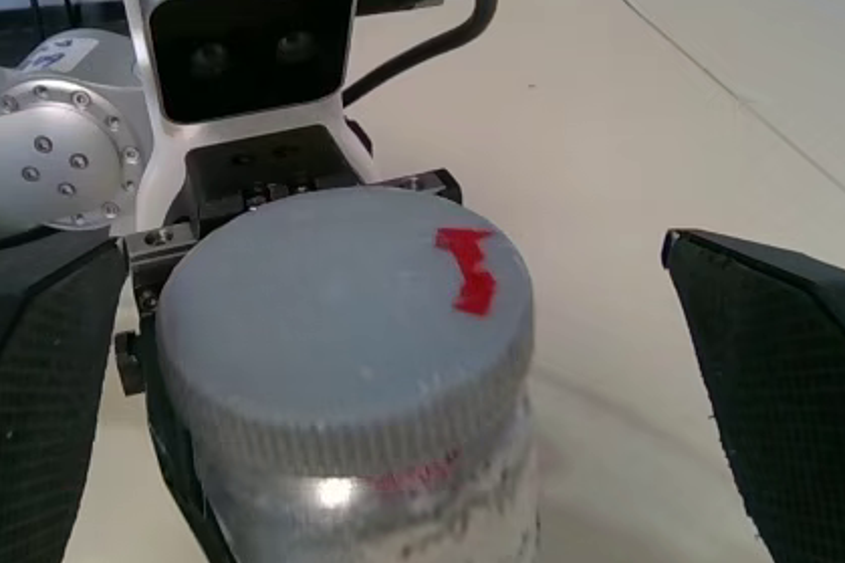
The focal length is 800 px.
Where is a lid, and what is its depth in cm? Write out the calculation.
Location: (347, 331)
Edge pixels: (158, 331), (531, 331)
Apparent size = 531 - 158 = 373 px
Physical size: about 4.4 cm
Depth = focal length * physical size / apparent size = 800 * 4.4 / 373 = 9.4 cm
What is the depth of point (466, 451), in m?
0.087
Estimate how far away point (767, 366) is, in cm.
8.1
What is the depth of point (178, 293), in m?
0.099
